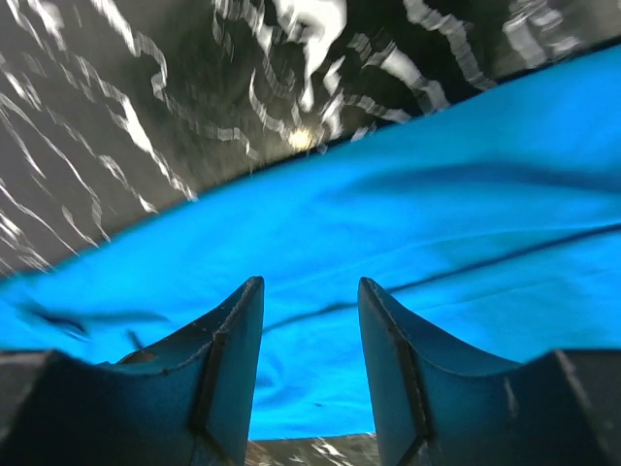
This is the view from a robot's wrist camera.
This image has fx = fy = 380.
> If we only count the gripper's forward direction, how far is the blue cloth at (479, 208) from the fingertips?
about 53 mm
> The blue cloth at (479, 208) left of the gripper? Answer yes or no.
no
